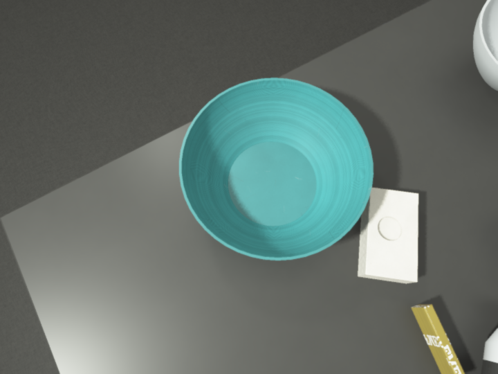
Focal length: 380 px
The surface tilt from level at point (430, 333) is 90 degrees.
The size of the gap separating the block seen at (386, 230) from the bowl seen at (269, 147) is 0.8in.
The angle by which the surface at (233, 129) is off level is 52 degrees.
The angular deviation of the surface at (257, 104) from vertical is 33 degrees.
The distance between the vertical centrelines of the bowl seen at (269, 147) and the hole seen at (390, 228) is 4.0in.
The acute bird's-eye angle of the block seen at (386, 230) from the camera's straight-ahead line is 9 degrees.
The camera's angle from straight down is 17 degrees.
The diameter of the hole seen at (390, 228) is 0.8in.
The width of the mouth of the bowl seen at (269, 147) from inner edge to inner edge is 5.6in.
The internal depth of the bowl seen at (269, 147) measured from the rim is 1.9in.
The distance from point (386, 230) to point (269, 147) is 4.8in.
